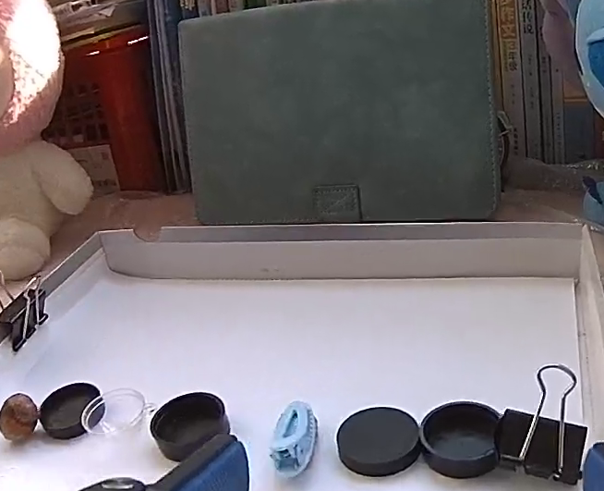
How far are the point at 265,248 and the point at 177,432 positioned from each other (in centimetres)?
14.5

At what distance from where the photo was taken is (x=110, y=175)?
57.1 cm

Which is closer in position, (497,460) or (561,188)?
(497,460)

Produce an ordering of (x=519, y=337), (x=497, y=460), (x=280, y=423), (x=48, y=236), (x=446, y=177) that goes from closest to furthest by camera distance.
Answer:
(x=497, y=460) < (x=280, y=423) < (x=519, y=337) < (x=446, y=177) < (x=48, y=236)

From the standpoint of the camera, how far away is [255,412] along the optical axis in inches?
11.78

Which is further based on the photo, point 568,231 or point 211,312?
point 211,312

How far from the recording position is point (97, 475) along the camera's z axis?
276mm

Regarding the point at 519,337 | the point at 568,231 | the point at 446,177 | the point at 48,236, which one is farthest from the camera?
the point at 48,236

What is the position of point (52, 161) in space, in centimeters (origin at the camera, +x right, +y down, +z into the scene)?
(-19.0, -6.4, 49.4)

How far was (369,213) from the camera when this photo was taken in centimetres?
45.0

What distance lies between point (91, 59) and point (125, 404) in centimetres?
31.2

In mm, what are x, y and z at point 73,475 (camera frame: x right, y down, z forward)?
(-103, 97, 278)

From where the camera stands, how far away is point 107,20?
1.635 feet

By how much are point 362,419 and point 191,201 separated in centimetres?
30.2

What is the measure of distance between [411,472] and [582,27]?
0.26 m

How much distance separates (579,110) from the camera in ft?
1.56

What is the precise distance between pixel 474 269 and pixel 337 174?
126 mm

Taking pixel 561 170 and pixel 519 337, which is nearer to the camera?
pixel 519 337

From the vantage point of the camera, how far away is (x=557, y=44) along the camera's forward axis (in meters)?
0.43

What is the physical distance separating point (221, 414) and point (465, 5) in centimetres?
28.0

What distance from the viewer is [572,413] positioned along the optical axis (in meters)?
0.26

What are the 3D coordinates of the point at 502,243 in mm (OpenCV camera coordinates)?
(107, -1, 358)

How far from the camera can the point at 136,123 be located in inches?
21.63
